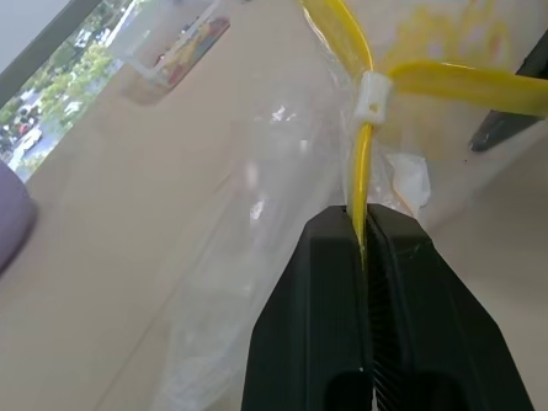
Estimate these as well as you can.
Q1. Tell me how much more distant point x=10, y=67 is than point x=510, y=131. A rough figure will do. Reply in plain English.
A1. The camera's distance to point x=10, y=67 is greater than its distance to point x=510, y=131 by 21 inches.

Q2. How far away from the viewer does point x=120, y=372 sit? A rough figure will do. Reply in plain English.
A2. The range from the camera to point x=120, y=372 is 8 inches.

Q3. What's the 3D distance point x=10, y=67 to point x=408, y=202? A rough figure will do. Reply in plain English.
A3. The distance from point x=10, y=67 to point x=408, y=202 is 26 inches.

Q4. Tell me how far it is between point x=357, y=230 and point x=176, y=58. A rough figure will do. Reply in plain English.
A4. Point x=357, y=230 and point x=176, y=58 sit about 15 inches from each other.

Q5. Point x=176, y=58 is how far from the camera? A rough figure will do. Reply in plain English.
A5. From the look of it, point x=176, y=58 is 17 inches from the camera.

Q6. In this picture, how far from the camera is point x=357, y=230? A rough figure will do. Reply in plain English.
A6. The depth of point x=357, y=230 is 3 inches.

